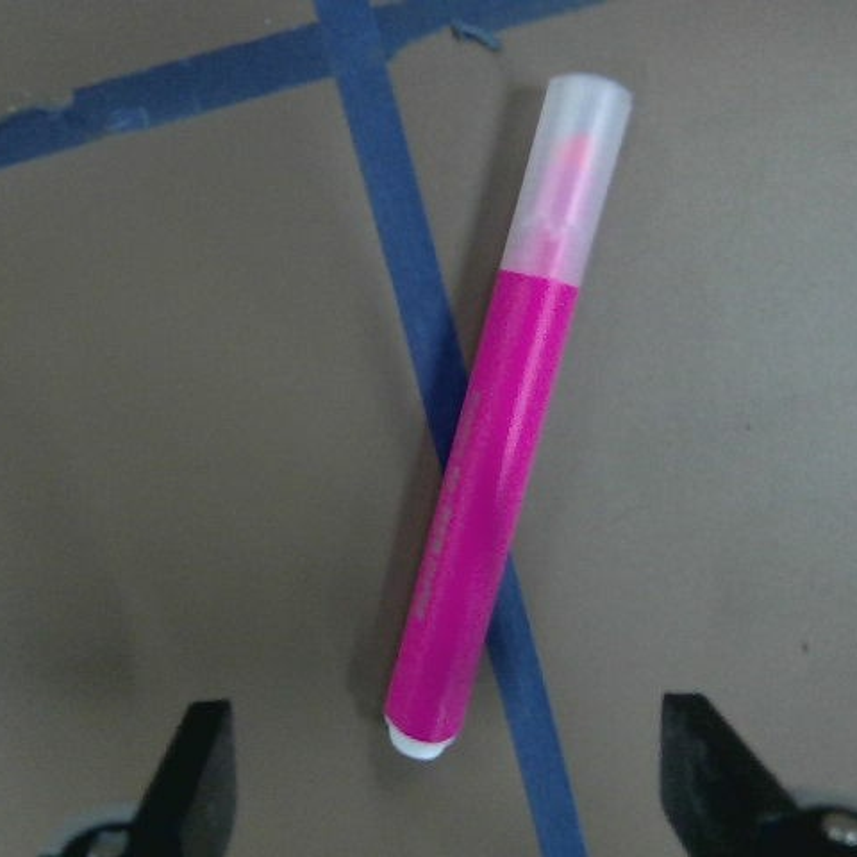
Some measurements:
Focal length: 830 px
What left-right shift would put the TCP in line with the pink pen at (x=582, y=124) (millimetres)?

Right 24 mm

